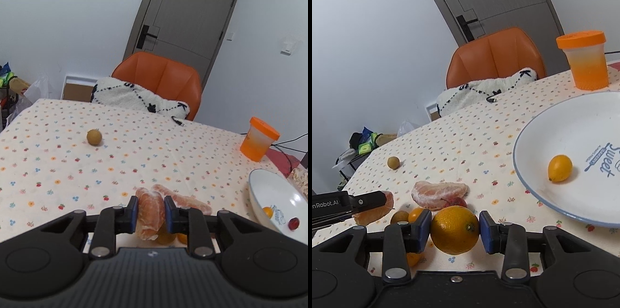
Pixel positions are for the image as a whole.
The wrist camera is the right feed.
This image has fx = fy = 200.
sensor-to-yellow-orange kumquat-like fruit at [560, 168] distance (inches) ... 7
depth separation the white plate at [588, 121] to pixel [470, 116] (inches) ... 9
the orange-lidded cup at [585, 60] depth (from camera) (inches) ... 12
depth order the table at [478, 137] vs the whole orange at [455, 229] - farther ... table
